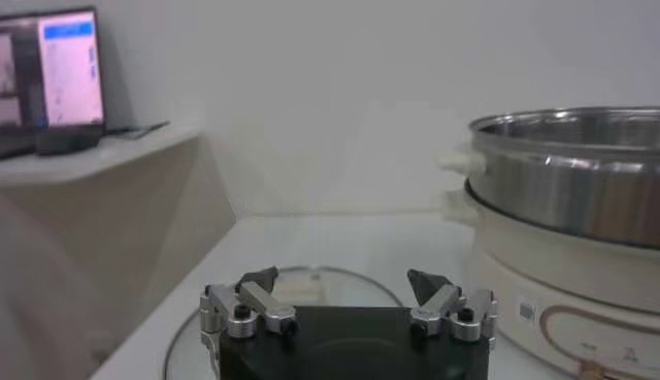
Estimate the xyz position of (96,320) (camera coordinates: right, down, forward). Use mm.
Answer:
(-643, 351, 916)

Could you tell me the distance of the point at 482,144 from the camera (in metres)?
0.352

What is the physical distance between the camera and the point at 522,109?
2.105 feet

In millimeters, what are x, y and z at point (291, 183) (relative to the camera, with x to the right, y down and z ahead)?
(-88, -18, 744)

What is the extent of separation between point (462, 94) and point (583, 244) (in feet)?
1.469

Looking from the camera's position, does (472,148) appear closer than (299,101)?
Yes

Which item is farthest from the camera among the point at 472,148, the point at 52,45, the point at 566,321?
the point at 52,45

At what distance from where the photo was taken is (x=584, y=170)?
0.254m

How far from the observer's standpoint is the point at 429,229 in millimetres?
637

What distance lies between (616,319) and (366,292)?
27.9 centimetres

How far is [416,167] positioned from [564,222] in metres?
0.433

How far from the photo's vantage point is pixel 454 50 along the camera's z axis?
0.623 meters

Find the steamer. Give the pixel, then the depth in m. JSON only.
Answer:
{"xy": [578, 180], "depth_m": 0.258}

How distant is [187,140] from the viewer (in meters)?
0.728

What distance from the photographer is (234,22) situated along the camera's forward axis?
65.5 cm

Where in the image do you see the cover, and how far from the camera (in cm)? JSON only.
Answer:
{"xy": [294, 277], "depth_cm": 53.2}

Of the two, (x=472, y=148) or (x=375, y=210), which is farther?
(x=375, y=210)

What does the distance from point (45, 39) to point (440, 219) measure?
87.4cm

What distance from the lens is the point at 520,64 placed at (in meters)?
0.616
